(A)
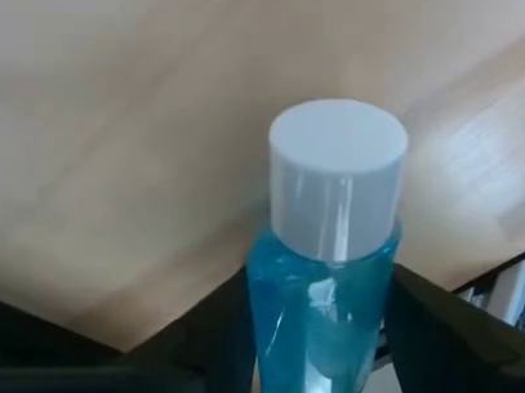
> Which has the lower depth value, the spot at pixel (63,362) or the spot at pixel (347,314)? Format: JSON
{"result": "spot at pixel (347,314)"}
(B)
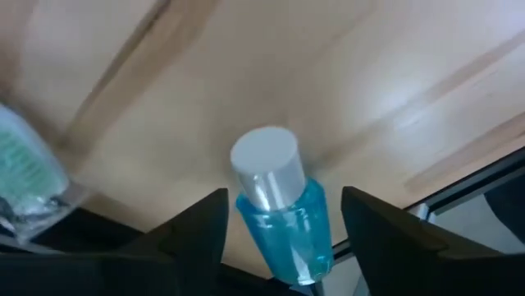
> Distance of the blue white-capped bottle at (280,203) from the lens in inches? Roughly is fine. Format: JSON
{"result_in": 4}
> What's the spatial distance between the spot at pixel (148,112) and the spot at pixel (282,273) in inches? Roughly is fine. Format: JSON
{"result_in": 3}
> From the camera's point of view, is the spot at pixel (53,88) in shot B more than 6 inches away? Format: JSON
{"result": false}
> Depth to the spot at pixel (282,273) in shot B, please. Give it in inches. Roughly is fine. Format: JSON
{"result_in": 4}
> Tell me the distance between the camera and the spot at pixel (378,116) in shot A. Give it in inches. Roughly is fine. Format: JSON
{"result_in": 3}
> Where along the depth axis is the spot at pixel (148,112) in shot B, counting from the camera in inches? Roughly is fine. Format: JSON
{"result_in": 3}
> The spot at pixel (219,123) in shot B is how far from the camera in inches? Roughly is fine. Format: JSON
{"result_in": 4}
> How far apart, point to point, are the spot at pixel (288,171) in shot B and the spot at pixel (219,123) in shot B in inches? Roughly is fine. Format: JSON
{"result_in": 1}
